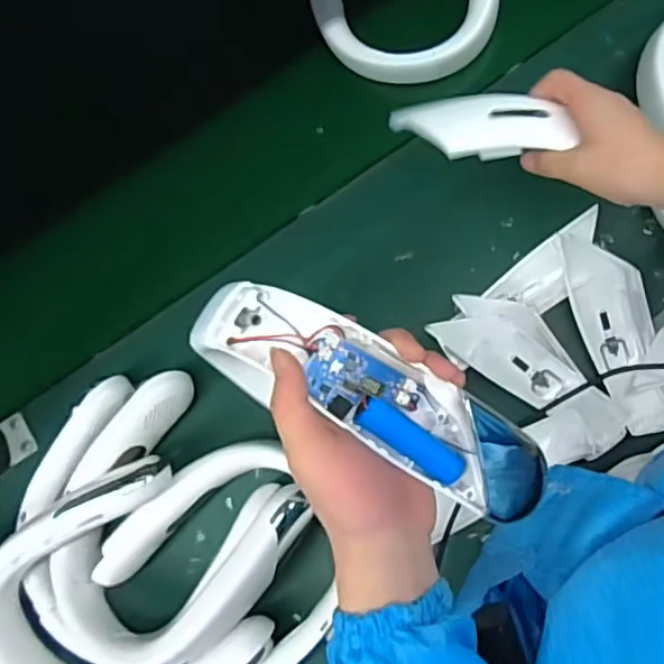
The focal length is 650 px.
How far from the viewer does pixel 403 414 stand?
1.136ft

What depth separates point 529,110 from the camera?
42.9 cm

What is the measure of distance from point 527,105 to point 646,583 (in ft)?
1.031

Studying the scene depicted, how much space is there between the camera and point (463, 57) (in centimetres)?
58.5

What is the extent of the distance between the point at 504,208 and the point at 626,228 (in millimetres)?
116

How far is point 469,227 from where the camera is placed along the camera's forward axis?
1.939ft

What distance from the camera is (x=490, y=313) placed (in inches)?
21.45

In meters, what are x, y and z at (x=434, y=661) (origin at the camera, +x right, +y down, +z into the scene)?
(0.052, 0.149, 0.302)

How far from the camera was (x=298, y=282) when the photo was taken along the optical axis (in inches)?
25.25

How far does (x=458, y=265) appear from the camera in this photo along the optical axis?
0.599 meters

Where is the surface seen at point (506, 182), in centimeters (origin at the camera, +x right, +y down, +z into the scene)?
(17.1, -14.5, 58.7)

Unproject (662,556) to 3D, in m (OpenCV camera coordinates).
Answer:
(0.156, 0.105, 0.281)

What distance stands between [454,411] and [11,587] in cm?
46.2

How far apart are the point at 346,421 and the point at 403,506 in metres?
0.051

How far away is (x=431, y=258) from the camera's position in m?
0.609

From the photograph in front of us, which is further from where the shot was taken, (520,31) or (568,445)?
(520,31)

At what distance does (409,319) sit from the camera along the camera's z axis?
620 mm

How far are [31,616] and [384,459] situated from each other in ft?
1.458

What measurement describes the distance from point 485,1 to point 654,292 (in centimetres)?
31.1
